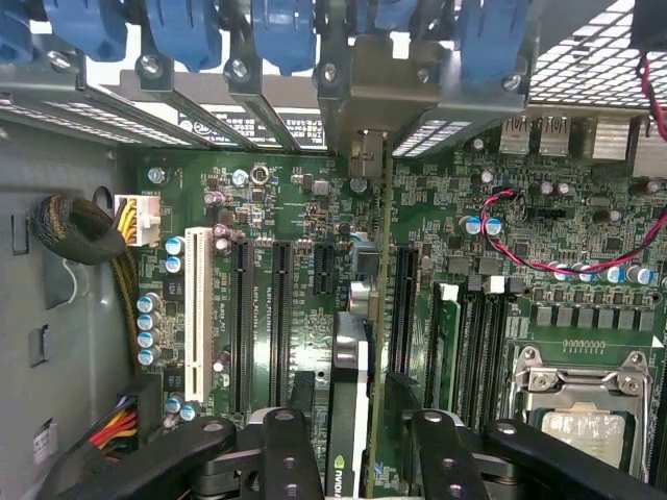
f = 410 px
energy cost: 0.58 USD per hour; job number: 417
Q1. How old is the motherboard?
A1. Can't tell from the photo.

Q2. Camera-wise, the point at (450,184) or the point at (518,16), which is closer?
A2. The point at (518,16)

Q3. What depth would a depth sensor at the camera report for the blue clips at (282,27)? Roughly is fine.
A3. Approx. 8 cm

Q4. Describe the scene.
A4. The inside of a computer case is seen from above, with a green motherboard full of slots and components. A graphics card stands upright in the middle, with black gripper fingers reaching in from the bottom edge. Blue latches run along the top, and cable bundles lie on the left.

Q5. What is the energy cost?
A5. 0.58 USD per hour

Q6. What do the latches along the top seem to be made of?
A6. They seem to be made of blue plastic.

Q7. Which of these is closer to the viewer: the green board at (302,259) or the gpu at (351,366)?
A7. The gpu

